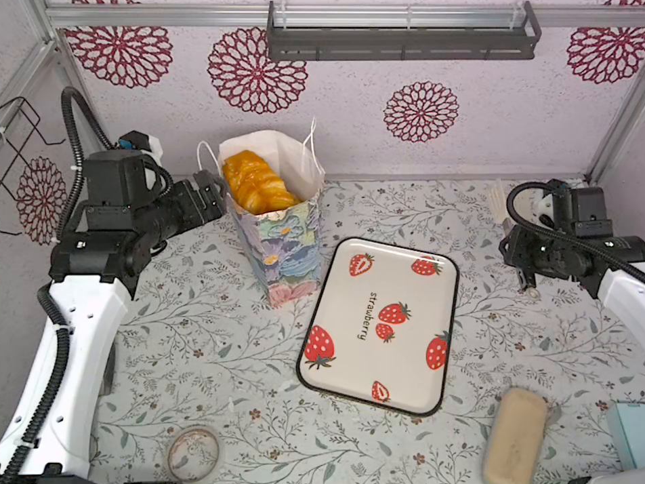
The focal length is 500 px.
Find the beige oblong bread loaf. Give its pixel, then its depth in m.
(518, 424), 0.838 m
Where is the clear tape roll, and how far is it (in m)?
(196, 449), 0.843 m
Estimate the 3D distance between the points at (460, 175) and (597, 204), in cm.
63.3
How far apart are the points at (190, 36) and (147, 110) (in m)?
0.224
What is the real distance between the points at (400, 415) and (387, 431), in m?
0.037
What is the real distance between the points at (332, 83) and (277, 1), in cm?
21.6
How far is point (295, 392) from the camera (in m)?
0.907
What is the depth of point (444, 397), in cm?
89.0
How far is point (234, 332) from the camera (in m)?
0.980
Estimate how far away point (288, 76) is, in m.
1.074
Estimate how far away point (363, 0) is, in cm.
94.2
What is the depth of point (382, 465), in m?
0.827
